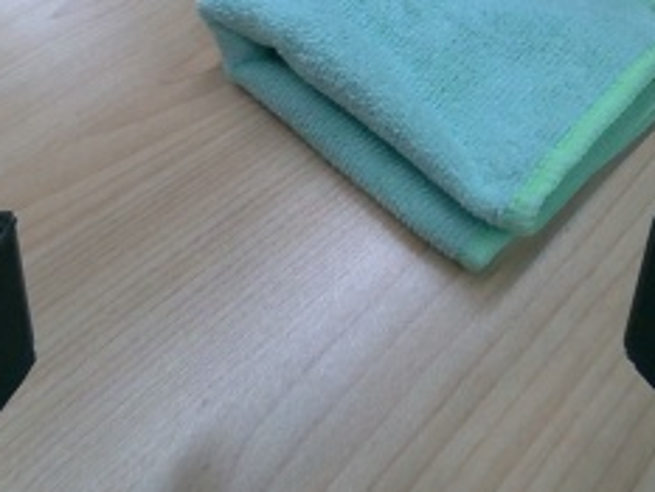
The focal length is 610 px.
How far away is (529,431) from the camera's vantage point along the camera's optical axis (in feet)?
0.509

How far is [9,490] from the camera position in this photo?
14.5cm

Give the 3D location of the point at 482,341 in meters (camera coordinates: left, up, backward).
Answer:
(-0.041, -0.025, -0.166)

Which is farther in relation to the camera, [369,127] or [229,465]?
[369,127]

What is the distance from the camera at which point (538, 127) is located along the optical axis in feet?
0.549

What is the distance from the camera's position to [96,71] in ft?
0.677

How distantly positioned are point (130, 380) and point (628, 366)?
130mm

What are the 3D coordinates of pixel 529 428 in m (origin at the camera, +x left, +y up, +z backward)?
(-0.050, -0.046, -0.155)

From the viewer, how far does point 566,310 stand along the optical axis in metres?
0.170

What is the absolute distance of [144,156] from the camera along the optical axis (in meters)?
0.190

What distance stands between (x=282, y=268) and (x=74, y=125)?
0.285 ft

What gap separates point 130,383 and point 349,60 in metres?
0.109

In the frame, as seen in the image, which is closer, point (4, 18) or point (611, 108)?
point (611, 108)

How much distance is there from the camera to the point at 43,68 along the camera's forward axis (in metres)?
0.207

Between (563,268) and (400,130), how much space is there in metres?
0.060

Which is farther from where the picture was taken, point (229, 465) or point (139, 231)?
point (139, 231)

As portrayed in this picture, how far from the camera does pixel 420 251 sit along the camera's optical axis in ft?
0.582

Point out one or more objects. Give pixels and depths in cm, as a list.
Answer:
- cloth (459, 63): 18.2 cm
